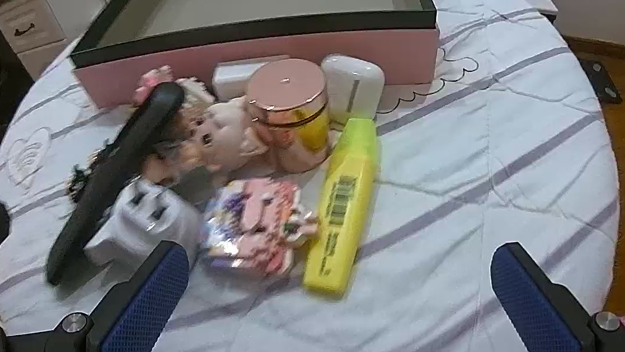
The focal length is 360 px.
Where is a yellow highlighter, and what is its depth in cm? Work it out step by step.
Pixel: (352, 163)
Edges: (319, 200), (367, 211)
Size in the image = √((367 - 319)² + (211 - 200)²) = 49 px
Actual size ≈ 2.5 cm
Depth = focal length · actual size / size in the image = 360 · 2.5 / 49 = 18.4 cm
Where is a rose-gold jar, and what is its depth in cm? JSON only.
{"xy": [287, 97], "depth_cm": 18.7}
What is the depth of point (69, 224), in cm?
16.3
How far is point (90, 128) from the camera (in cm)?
25.2
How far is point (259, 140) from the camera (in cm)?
20.1
